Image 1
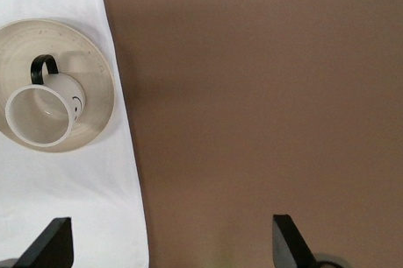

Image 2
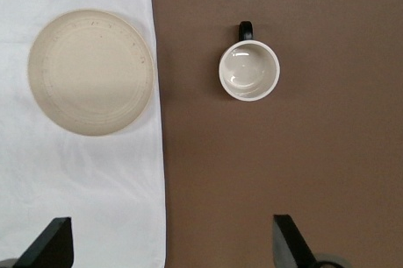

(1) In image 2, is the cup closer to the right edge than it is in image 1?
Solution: yes
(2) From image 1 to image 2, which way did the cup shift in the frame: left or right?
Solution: right
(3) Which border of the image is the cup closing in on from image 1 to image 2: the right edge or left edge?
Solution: right edge
